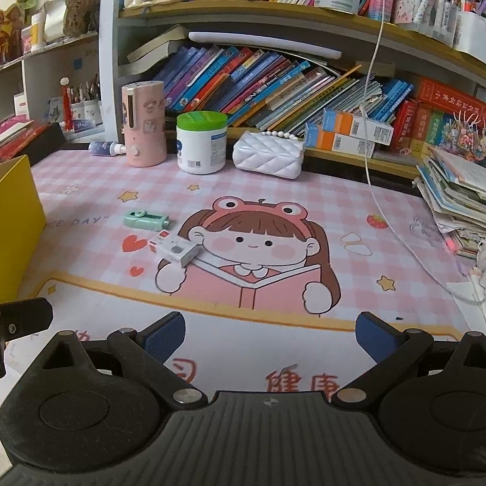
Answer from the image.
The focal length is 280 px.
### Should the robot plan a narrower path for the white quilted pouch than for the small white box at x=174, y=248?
No

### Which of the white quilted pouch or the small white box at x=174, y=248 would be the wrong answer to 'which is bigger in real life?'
The small white box

